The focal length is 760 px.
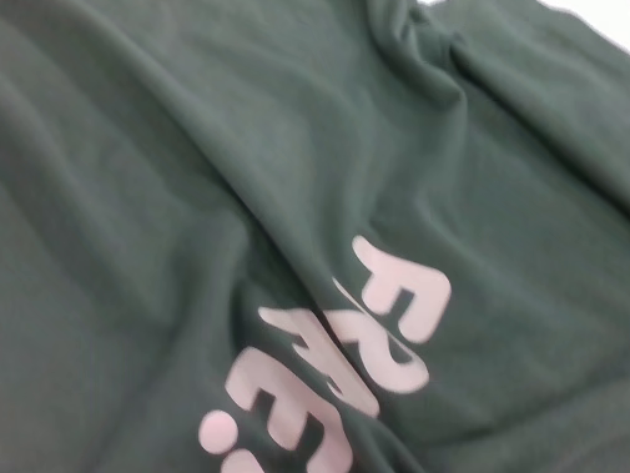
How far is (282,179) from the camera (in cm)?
33.2

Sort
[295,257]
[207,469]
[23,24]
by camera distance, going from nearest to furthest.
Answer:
[207,469] → [295,257] → [23,24]

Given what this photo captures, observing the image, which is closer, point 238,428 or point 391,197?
point 238,428

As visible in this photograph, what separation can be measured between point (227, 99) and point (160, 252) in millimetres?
98

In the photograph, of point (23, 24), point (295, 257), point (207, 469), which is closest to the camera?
point (207, 469)

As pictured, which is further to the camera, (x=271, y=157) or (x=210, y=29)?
(x=210, y=29)

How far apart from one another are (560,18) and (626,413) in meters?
0.248

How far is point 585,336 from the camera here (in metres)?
0.317

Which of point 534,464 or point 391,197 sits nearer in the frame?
point 534,464

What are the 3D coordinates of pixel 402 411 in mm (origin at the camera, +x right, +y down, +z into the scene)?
(32, 64, 278)

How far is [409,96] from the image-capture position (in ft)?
1.262

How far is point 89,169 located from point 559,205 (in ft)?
0.704

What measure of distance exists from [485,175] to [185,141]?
5.58 inches

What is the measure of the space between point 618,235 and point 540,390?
3.94 inches

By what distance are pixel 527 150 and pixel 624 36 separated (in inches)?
5.15

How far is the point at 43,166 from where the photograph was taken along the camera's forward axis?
1.051 ft

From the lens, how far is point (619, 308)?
0.329 metres

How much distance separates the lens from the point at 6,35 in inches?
14.33

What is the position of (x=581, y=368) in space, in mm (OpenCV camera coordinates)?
(106, 53, 306)

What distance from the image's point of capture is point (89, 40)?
1.196 feet

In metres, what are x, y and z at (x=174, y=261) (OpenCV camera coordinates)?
(-0.056, 0.010, 0.303)

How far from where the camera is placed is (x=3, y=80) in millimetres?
344

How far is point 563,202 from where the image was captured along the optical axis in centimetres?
36.2
